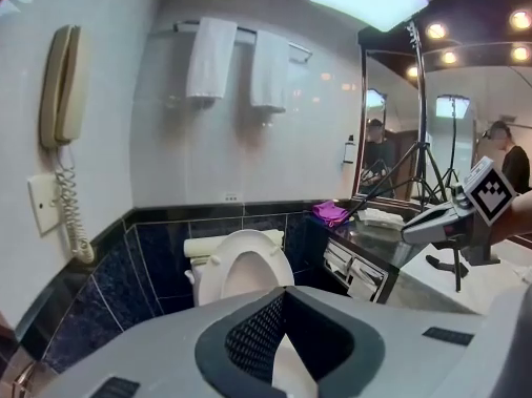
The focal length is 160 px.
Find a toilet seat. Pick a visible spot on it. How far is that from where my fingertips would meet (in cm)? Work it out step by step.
Where the fingertips would meet: at (293, 279), depth ≈ 11.0 cm
Toilet seat: at (247, 262), depth ≈ 54.7 cm
Forward = object depth − fingertip depth = 54.7 − 11.0 = 43.7 cm
Right of the fingertips ≈ -13.2 cm
Down from the fingertips ≈ 14.5 cm
Total distance = √(forward² + right² + down²) = √(43.7² + (-13.2)² + 14.5²) = 47.9 cm
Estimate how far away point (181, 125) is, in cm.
50.0
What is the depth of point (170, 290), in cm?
63.5
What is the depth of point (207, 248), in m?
0.59
